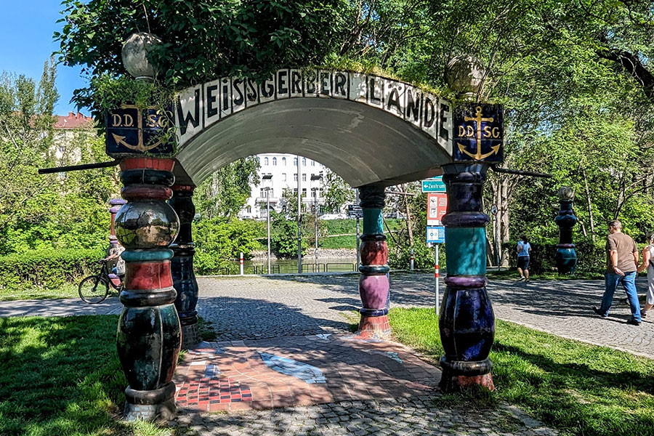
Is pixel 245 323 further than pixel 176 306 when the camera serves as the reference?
Yes

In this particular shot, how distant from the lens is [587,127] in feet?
57.0

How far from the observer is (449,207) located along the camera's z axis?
17.0 feet

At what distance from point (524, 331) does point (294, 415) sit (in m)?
5.51

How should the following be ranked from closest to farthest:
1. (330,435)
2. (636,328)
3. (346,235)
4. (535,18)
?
(330,435), (636,328), (535,18), (346,235)

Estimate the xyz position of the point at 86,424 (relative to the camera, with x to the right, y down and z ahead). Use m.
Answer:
(-1.96, 1.68, 4.11)

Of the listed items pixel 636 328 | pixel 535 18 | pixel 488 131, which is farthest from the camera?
pixel 535 18

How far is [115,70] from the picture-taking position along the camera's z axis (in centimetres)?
467

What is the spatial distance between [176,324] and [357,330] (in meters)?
4.68

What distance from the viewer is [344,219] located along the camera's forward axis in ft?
215

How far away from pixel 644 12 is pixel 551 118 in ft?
20.4

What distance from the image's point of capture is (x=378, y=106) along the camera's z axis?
4.78 m

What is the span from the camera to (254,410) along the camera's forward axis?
461 cm

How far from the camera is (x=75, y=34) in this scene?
4410mm

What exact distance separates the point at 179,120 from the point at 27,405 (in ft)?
10.4

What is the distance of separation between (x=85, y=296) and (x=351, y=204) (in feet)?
53.8

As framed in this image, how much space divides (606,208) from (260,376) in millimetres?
23021

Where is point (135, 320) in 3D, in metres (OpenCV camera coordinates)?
(-1.57, 0.84, 4.13)

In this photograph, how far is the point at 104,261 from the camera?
1325 cm

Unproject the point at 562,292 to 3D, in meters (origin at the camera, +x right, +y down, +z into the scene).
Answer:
(6.65, 2.11, 14.27)

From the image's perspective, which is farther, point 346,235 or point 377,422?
point 346,235

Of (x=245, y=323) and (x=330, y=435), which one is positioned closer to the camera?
(x=330, y=435)

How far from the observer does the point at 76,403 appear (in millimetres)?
4680
